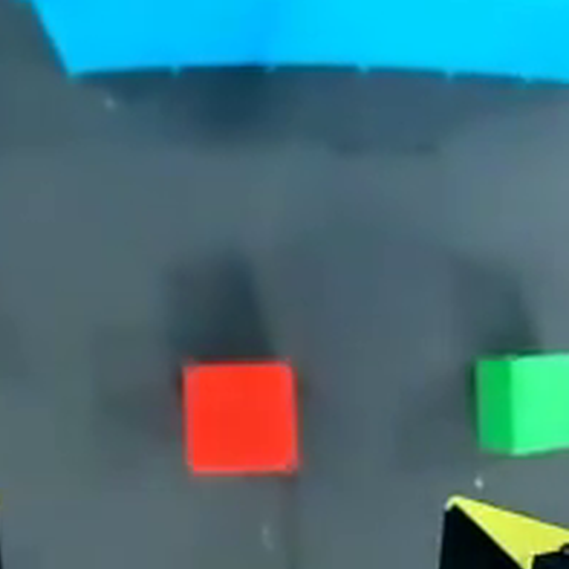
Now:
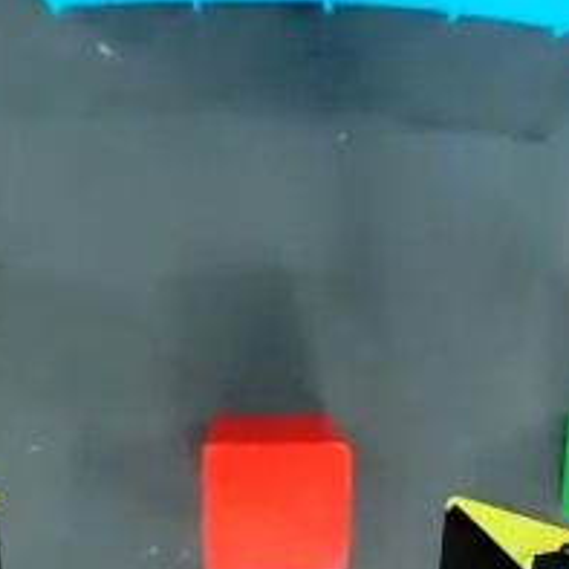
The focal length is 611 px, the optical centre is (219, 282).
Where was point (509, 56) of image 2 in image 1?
[412, 95]
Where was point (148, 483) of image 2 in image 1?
[149, 421]
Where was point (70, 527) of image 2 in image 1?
[88, 459]
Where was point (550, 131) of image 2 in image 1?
[446, 149]
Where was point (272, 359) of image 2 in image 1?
[239, 322]
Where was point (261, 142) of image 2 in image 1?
[226, 167]
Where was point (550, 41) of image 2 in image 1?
[446, 81]
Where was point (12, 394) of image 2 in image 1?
[45, 355]
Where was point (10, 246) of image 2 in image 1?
[43, 246]
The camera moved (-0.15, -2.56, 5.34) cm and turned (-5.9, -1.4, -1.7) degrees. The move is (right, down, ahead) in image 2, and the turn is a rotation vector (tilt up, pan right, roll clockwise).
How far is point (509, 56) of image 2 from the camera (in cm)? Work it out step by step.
Same point in image 1: (412, 95)
Lens distortion: too large to triangulate
Depth ≈ 14.8 cm
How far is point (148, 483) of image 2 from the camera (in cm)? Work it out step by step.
Same point in image 1: (149, 421)
Lens distortion: too large to triangulate
Depth ≈ 14.5 cm
